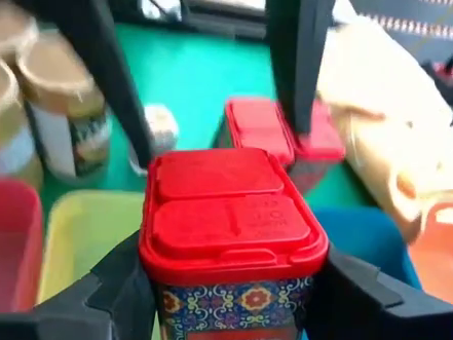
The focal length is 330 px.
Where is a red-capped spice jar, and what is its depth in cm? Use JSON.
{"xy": [234, 242], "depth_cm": 7.8}
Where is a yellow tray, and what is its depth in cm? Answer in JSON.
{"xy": [96, 217], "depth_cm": 22.3}
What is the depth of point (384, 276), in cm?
7.1
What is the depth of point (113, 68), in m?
0.11
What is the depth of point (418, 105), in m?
0.36
